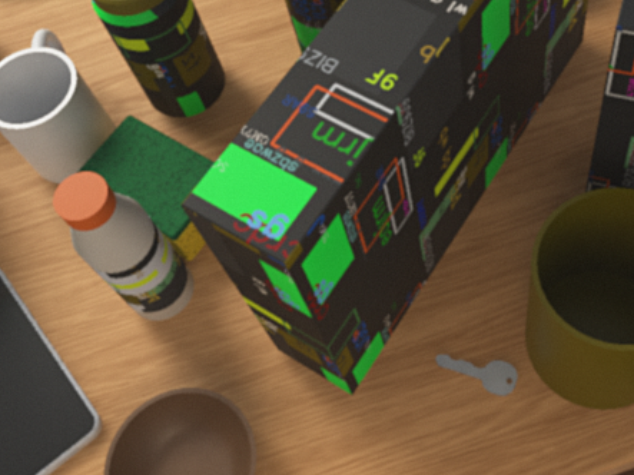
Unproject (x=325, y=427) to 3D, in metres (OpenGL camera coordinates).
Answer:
(0.006, -0.116, -0.559)

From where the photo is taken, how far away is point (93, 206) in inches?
19.53

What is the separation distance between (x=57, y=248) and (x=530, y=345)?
0.33m

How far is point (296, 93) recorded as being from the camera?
1.378 feet

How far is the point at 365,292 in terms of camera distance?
491 millimetres

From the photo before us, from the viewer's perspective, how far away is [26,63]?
640 millimetres

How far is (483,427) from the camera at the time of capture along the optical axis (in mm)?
540

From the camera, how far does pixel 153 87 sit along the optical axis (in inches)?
25.23

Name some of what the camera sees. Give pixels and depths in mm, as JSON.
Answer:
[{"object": "phone", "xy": [2, 382], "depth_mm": 602}, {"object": "bottle", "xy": [123, 246], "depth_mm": 523}, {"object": "key", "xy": [488, 374], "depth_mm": 550}]

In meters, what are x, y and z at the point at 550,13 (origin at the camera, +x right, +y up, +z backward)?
(0.145, 0.140, -0.542)

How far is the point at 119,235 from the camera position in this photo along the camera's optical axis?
51.7 centimetres

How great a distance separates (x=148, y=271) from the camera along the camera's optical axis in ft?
1.81
